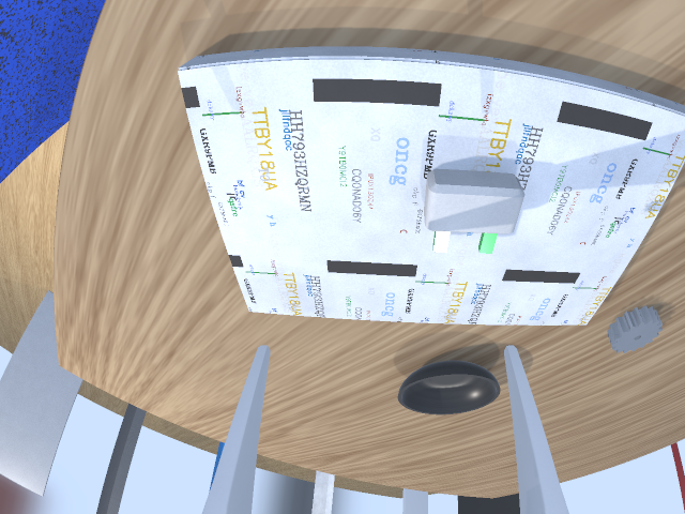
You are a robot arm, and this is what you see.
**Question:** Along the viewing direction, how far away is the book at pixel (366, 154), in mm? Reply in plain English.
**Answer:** The book at pixel (366, 154) has a depth from the camera of 148 mm.

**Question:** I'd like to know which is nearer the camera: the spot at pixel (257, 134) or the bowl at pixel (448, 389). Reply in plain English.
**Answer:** Weighing the spot at pixel (257, 134) against the bowl at pixel (448, 389) for camera distance, the nearer is the spot at pixel (257, 134).

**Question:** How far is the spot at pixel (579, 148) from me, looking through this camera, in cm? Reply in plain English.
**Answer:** Looking through the camera, the spot at pixel (579, 148) is about 12.9 cm away.

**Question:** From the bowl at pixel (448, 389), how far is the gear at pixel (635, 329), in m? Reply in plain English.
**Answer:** From the bowl at pixel (448, 389) to the gear at pixel (635, 329) it is 0.174 m.

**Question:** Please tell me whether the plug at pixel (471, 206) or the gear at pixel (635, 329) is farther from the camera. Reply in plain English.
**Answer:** Of the plug at pixel (471, 206) and the gear at pixel (635, 329), the camera is farther from the gear.

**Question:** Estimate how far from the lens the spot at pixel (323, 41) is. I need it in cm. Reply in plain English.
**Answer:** The camera sees the spot at pixel (323, 41) at a depth of 13.0 cm.

